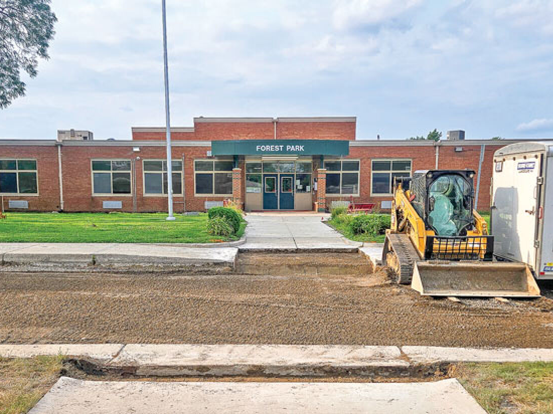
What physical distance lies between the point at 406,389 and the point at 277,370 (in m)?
1.31

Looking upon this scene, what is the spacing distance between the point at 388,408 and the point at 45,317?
16.3 ft

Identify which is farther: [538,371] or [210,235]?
[210,235]

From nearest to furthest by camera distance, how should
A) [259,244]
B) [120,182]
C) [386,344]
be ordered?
[386,344], [259,244], [120,182]

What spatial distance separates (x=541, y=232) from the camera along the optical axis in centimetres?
769

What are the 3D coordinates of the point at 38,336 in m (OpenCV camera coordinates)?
(-3.05, 1.66, 5.29)

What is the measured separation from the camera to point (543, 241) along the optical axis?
7.68m

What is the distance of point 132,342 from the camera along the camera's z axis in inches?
201

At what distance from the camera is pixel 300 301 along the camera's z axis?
7030 mm

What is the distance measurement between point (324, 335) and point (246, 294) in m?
2.34

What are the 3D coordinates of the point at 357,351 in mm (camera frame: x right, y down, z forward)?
(942, 1695, 4916)

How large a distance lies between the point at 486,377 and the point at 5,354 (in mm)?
5139

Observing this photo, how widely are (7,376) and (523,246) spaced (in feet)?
27.9

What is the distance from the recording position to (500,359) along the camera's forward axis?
185 inches

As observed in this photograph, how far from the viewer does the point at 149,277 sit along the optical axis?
8.88 metres

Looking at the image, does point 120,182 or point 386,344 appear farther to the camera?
point 120,182

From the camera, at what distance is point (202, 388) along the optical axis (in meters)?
3.98

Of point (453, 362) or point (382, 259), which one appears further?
point (382, 259)

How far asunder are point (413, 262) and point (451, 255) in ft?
2.85

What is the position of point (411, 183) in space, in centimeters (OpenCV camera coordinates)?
(316, -56, 982)

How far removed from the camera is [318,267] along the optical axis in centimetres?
1074

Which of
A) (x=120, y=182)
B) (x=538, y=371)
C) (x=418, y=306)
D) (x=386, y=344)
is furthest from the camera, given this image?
(x=120, y=182)

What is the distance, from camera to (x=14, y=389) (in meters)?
3.77
